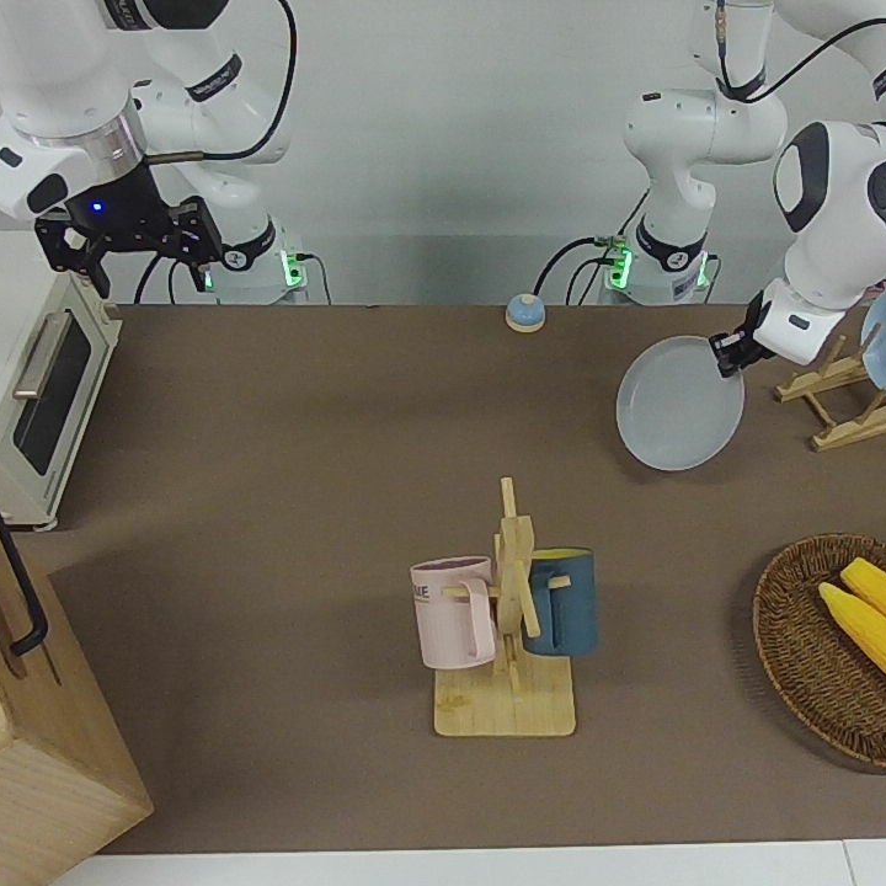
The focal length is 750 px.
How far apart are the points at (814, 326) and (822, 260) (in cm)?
8.1
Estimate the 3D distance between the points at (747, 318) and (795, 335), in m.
0.097
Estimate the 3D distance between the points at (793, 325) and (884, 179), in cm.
16.4
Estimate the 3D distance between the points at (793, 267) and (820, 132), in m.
0.130
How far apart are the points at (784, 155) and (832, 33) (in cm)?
15.8
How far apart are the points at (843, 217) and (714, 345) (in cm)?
23.7
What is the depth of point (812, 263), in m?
0.748
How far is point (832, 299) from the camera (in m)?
0.765
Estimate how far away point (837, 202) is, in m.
0.707
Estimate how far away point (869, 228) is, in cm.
68.0
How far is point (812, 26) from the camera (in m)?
0.810
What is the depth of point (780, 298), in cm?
79.2
